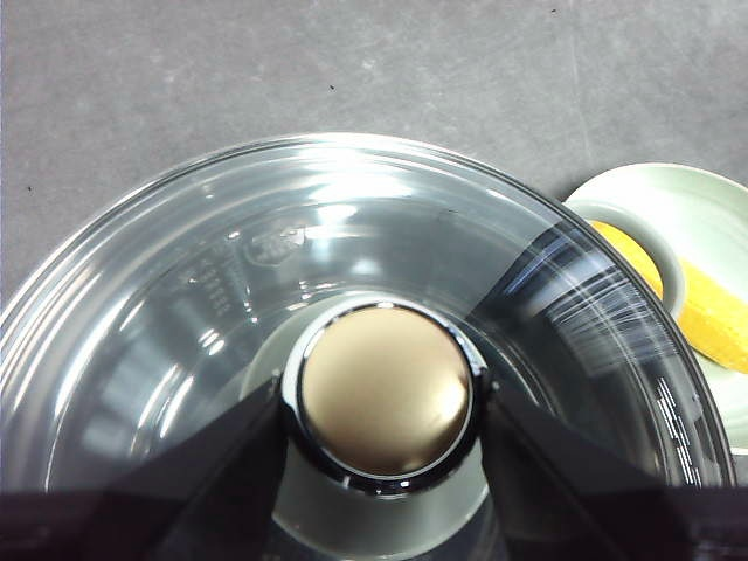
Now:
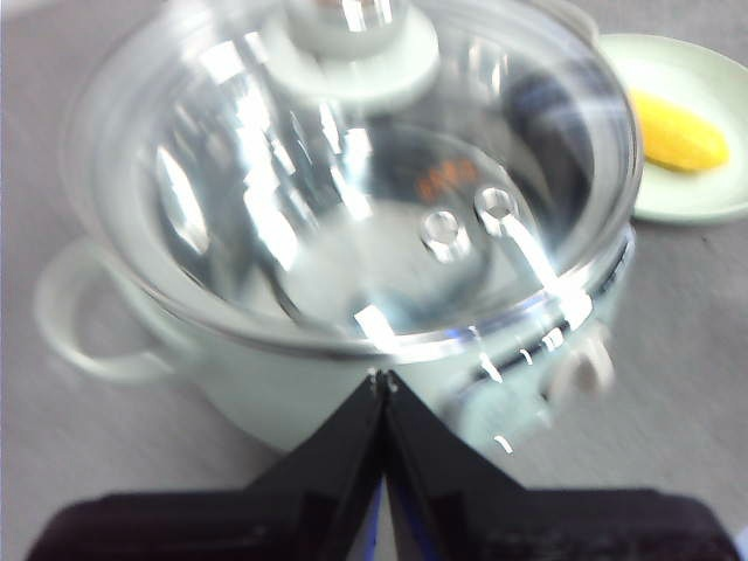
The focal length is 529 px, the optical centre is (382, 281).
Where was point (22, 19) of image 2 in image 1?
out of view
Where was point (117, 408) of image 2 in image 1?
out of view
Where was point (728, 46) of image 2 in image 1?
out of view
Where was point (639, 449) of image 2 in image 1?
out of view
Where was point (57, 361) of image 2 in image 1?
out of view
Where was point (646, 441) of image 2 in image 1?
out of view
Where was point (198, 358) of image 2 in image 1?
out of view
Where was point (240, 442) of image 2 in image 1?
out of view
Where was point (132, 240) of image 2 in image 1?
out of view
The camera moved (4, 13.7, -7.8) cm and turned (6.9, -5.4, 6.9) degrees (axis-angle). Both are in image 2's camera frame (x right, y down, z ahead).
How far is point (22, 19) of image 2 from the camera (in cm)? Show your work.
Same point in image 1: out of view, so can't triangulate
Estimated depth ~ 58.1 cm
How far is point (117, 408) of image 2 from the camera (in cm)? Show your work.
Same point in image 1: out of view, so can't triangulate
Estimated depth ~ 32.1 cm
